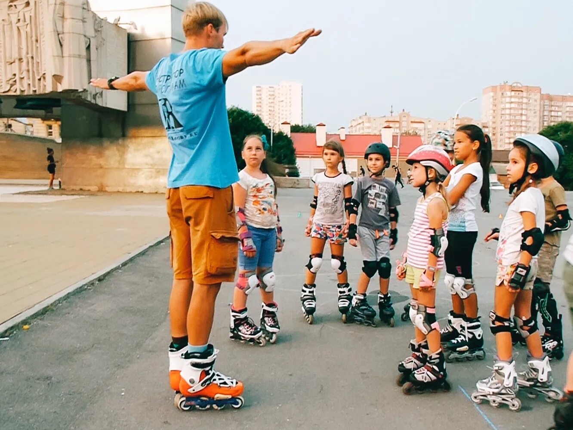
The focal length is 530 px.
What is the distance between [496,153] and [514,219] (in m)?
72.1

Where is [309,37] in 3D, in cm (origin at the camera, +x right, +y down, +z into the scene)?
(11, -87, 263)

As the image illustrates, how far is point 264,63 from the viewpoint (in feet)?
9.04

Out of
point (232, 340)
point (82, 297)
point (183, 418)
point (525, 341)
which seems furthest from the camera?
point (82, 297)

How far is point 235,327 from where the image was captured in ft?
14.7

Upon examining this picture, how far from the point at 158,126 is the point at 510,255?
1935 centimetres

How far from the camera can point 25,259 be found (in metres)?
7.19

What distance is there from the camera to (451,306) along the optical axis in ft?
18.4

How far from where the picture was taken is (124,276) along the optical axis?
21.7 feet

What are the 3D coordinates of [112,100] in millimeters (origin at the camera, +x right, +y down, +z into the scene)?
(-6627, -4331, 20234)

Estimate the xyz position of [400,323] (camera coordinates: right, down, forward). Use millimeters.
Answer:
(1079, 1032, 5051)

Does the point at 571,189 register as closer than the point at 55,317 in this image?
No

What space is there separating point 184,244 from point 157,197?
17009 mm

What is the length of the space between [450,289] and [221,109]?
2407 millimetres

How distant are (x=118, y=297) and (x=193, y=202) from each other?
298 cm

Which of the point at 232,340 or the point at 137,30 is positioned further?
the point at 137,30

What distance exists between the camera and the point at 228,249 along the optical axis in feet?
10.6

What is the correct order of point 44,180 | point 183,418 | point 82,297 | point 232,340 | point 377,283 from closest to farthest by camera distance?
point 183,418 → point 232,340 → point 82,297 → point 377,283 → point 44,180

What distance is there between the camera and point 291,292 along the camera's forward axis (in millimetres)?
6250

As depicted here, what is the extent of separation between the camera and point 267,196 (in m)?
4.70

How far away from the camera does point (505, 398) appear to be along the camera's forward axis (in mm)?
3250

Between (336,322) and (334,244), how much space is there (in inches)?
29.2

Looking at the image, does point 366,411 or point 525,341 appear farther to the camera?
point 525,341
